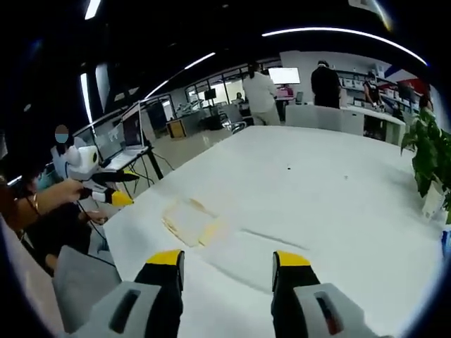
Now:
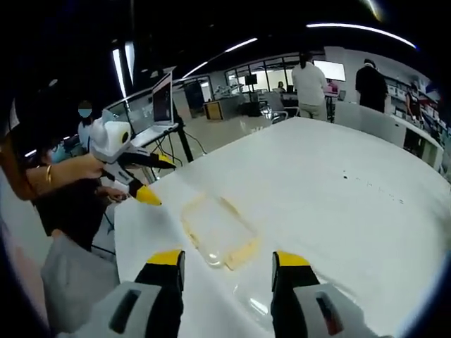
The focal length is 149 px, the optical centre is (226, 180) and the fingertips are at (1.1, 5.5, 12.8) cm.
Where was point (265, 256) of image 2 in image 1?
[233, 237]
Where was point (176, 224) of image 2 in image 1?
[159, 225]
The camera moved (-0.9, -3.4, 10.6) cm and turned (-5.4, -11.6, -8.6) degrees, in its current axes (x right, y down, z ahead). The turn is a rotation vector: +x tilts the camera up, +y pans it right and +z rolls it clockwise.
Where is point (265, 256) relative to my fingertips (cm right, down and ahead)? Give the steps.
Match in image 1: (233, 237)
Lens distortion: too large to triangulate
Depth by eye ≈ 22.0 cm
Right of the camera ≈ 6.5 cm
Down from the camera ≈ 12.7 cm
From the fingertips = (right, down, depth) − fingertips = (6.5, 12.7, 22.0) − (1.1, 5.5, 12.8) = (5.4, 7.2, 9.2) cm
Would closing now pinch that exact spot? no
